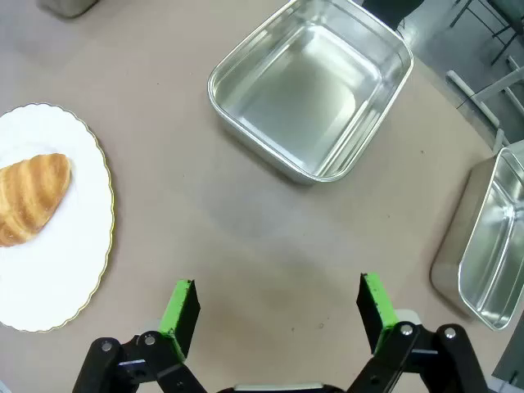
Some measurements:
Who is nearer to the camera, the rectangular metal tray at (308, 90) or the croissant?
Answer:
croissant
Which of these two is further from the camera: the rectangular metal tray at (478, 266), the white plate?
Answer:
rectangular metal tray
